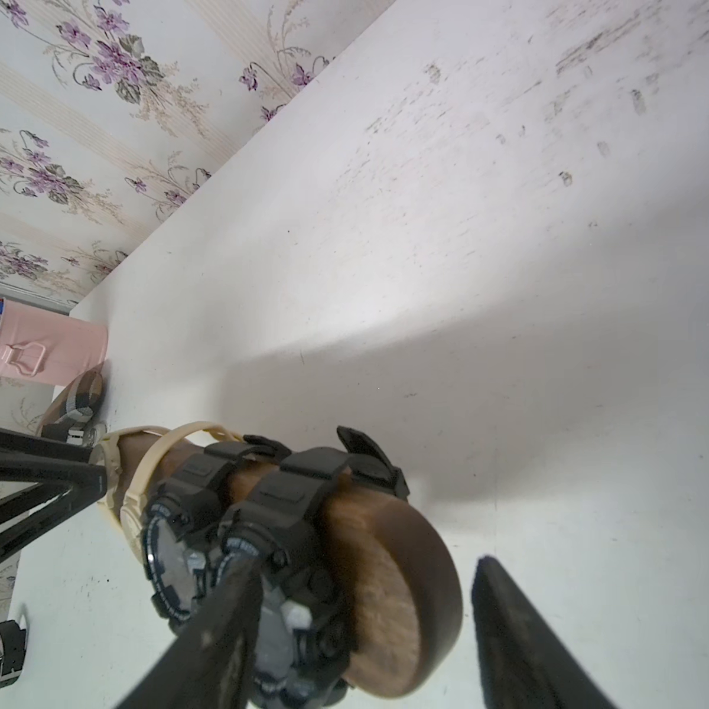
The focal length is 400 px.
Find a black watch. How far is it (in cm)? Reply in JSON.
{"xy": [188, 555], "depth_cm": 14.4}
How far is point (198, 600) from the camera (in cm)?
14.3
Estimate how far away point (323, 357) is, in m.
0.270
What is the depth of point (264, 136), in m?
0.399
